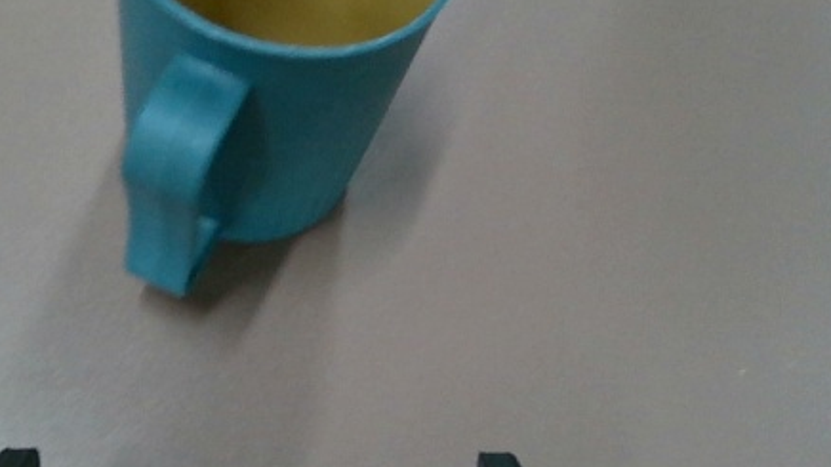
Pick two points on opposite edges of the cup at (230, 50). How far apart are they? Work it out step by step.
Real span ~ 7.2 cm
Endpoints: (123, 56), (420, 42)
Apparent span = sqrt((420 - 123)**2 + (56 - 42)**2) = 297 px
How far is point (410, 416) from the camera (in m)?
0.214
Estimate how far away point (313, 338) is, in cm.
22.0
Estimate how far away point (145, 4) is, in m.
0.154
